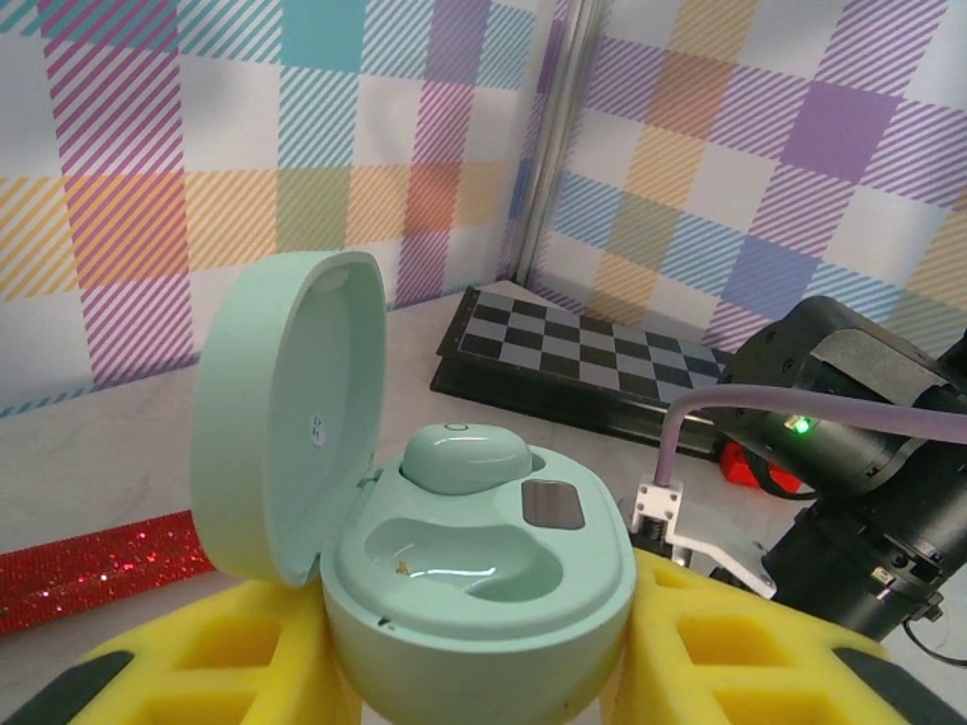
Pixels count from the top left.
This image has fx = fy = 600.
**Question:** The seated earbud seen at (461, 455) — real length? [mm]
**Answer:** 20 millimeters.

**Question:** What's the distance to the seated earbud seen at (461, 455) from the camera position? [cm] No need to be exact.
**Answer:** 9 centimeters.

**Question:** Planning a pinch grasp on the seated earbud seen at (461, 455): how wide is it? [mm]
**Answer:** 11 millimeters.

